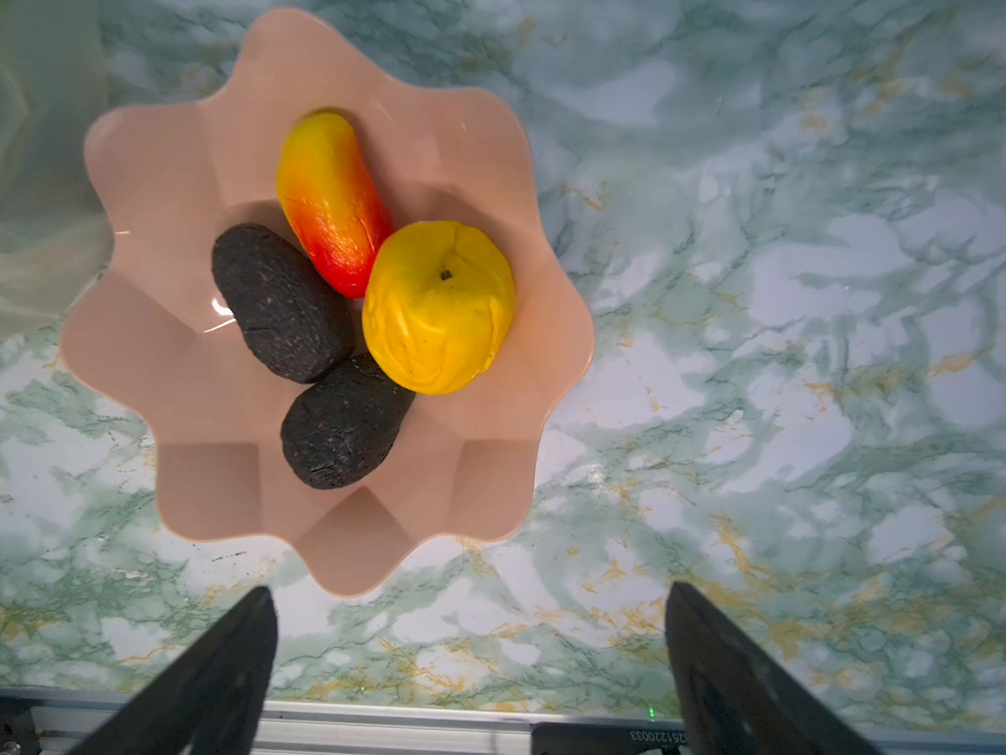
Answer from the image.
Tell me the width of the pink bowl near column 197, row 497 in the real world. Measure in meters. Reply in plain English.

Measured across, the pink bowl near column 197, row 497 comes to 0.232 m.

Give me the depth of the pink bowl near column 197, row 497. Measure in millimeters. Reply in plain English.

The pink bowl near column 197, row 497 is at a depth of 227 mm.

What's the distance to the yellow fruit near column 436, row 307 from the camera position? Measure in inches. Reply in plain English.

Measured from the camera, the yellow fruit near column 436, row 307 is 6.9 in away.

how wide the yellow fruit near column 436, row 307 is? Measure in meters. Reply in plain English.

The width of the yellow fruit near column 436, row 307 is 0.065 m.

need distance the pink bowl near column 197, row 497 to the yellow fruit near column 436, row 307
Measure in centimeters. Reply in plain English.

Taking depth into account, the pink bowl near column 197, row 497 and the yellow fruit near column 436, row 307 are 16.9 cm apart.

